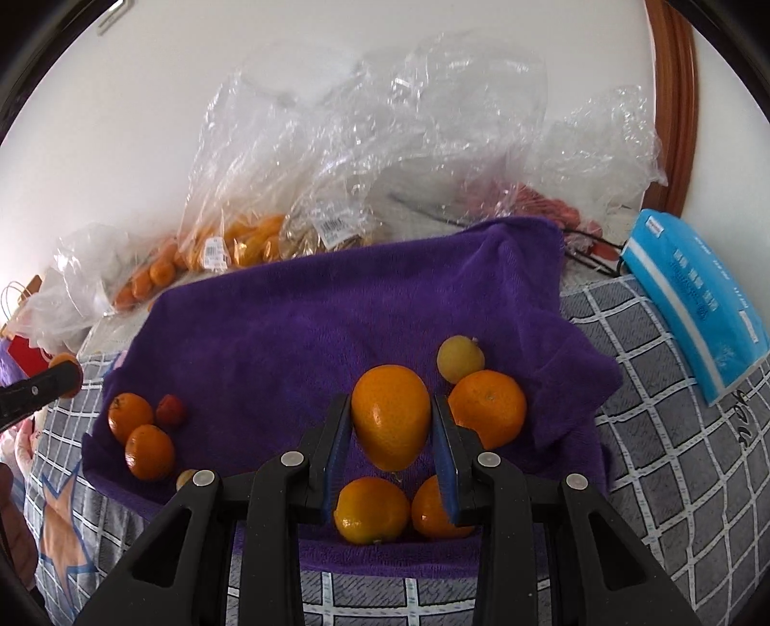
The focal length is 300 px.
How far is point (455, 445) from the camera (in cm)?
8.8
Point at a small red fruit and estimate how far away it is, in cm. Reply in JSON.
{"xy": [171, 410], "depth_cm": 16.2}
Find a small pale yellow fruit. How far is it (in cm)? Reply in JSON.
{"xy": [460, 359], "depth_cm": 15.4}
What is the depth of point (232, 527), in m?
0.063
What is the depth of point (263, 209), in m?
0.289
